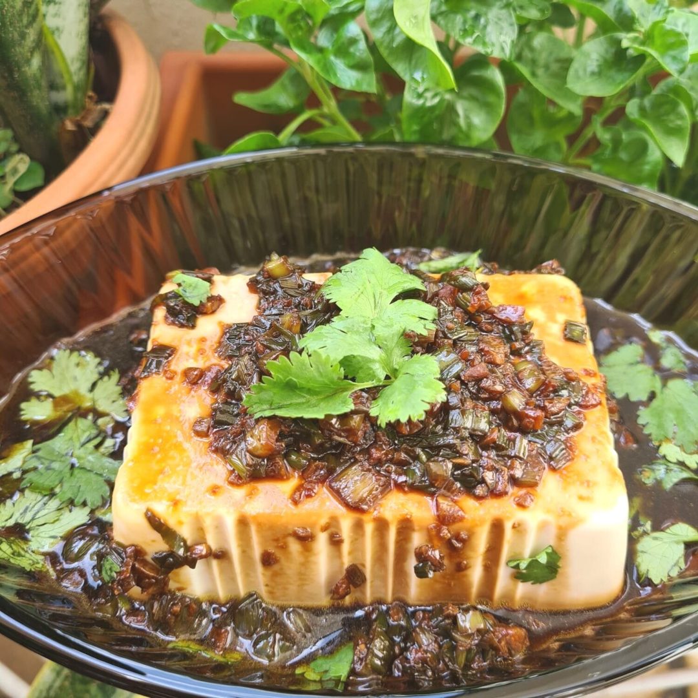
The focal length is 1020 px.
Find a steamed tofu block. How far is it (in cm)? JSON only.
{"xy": [395, 518], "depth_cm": 24.1}
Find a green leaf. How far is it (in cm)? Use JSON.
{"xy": [302, 388], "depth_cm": 24.1}
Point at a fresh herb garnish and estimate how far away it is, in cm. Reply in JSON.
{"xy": [358, 351], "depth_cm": 24.3}
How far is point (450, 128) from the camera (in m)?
0.318
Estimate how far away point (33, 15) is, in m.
0.311
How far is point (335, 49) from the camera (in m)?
0.301
